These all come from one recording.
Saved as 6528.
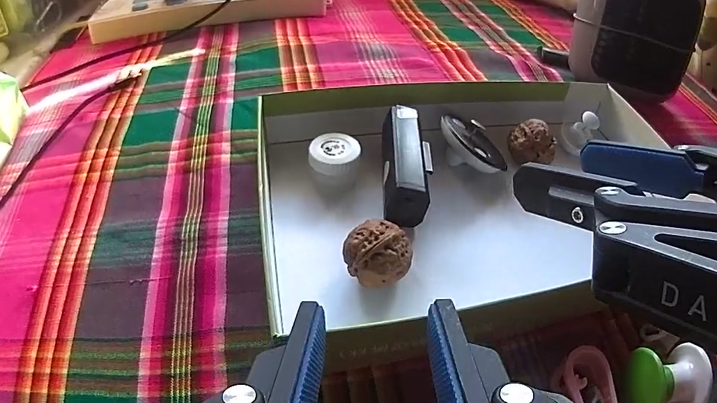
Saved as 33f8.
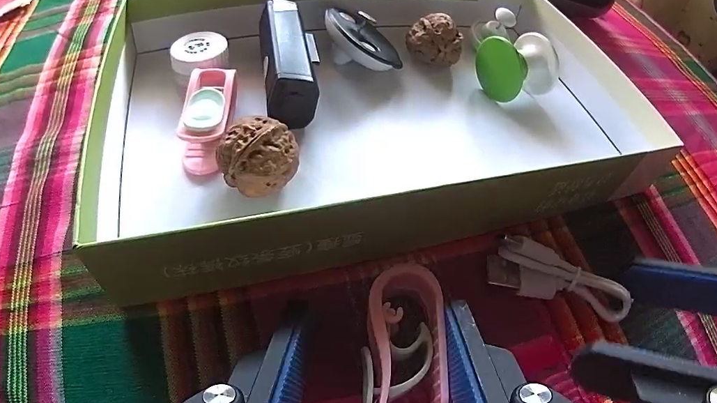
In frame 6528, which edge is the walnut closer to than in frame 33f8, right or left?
right
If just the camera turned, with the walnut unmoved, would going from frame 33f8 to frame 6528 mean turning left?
yes
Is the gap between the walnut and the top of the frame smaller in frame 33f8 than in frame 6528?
yes
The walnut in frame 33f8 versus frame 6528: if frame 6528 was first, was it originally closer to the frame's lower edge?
yes
